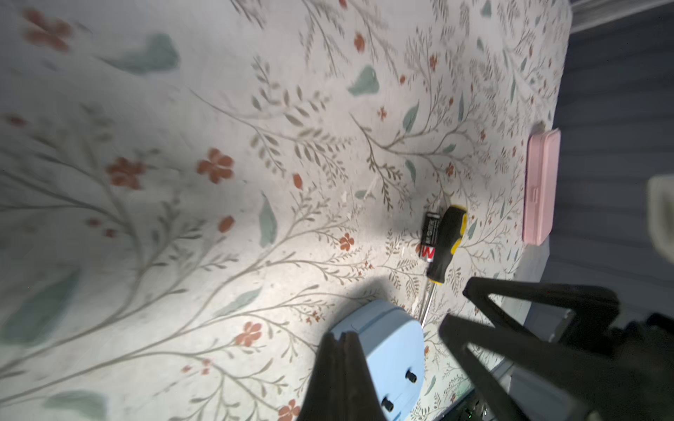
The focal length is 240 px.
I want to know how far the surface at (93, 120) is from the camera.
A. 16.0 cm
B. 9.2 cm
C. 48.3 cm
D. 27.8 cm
B.
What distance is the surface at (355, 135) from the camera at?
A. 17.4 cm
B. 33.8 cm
A.
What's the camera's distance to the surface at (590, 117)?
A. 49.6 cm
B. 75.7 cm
A.
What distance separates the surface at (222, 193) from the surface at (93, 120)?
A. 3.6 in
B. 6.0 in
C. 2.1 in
C.
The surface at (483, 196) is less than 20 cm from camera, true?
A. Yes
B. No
B.
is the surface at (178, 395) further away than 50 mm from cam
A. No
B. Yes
B.
